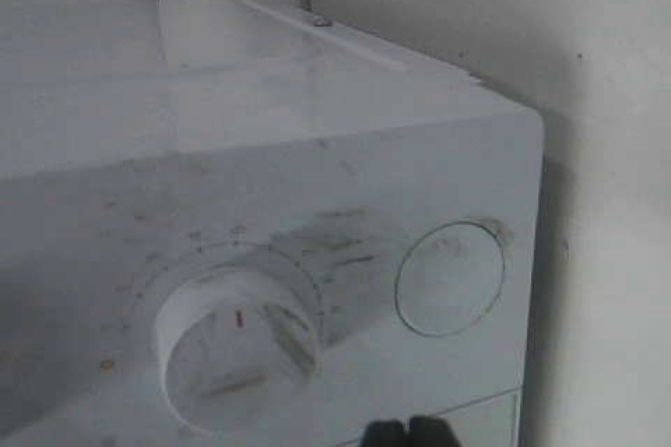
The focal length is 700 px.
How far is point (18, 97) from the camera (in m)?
0.191
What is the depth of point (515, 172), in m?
0.194
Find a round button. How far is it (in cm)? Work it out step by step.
Pixel: (448, 278)
Opposite edges: (397, 305), (502, 253)
Size in the image = √((502 − 397)² + (305 − 253)²) = 117 px
True size ≈ 3.5 cm
Distance from the camera = focal length × true size / size in the image = 700 × 3.5 / 117 = 20.9 cm
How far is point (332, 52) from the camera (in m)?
0.264
